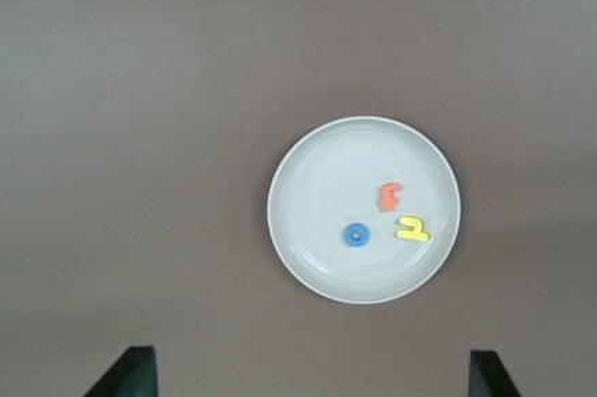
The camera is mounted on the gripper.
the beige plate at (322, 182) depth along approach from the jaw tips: 40.0 cm
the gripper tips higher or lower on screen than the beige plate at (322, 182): lower
